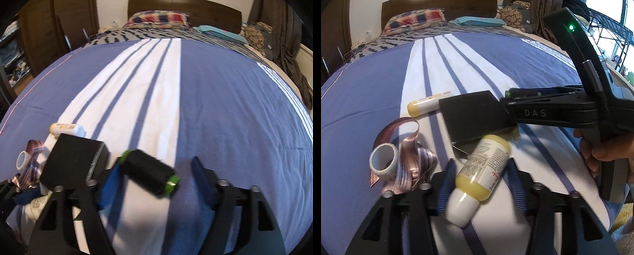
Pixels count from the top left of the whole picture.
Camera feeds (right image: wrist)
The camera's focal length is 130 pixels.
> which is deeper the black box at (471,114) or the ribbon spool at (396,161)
black box
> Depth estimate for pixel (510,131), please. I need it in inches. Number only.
5.3
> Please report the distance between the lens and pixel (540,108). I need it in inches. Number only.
3.9
